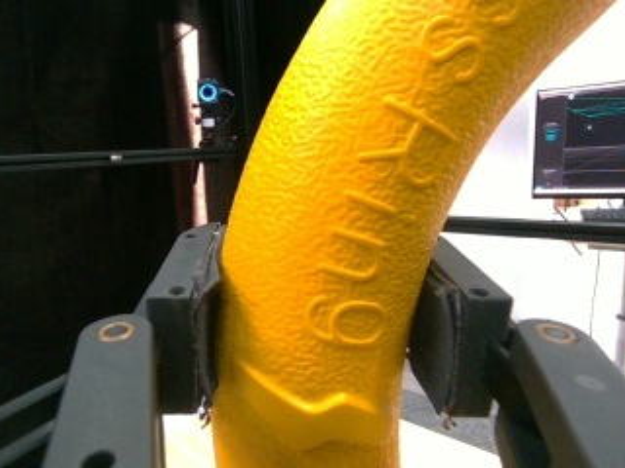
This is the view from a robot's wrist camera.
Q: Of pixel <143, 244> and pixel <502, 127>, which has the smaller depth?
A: pixel <143, 244>
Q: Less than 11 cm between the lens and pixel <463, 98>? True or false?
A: true
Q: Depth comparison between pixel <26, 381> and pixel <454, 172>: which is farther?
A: pixel <26, 381>
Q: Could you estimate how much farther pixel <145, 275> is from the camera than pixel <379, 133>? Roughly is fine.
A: 125 cm
